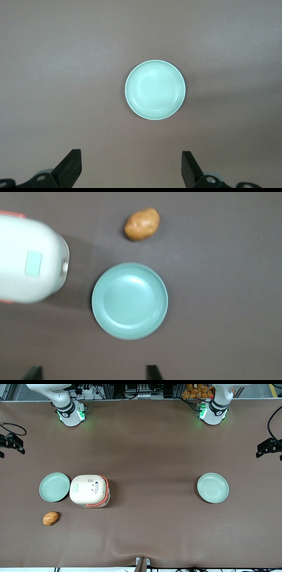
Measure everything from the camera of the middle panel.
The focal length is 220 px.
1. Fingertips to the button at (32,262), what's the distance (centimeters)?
~30.6 cm.
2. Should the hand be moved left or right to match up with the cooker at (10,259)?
Left.
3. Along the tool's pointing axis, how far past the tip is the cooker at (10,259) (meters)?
~0.264 m.
